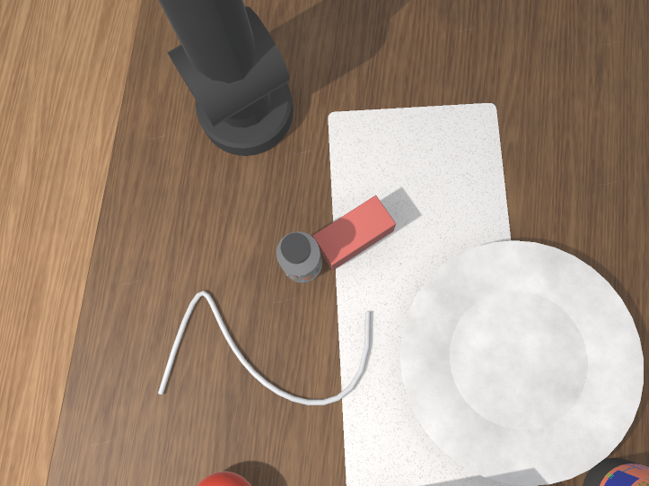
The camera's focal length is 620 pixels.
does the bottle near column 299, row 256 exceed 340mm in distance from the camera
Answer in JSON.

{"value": true}

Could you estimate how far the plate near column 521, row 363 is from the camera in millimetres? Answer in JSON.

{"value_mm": 686}

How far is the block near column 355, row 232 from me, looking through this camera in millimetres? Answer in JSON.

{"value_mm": 682}

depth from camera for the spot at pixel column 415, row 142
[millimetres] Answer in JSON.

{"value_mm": 743}

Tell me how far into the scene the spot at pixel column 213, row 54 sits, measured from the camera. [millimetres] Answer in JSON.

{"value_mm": 550}

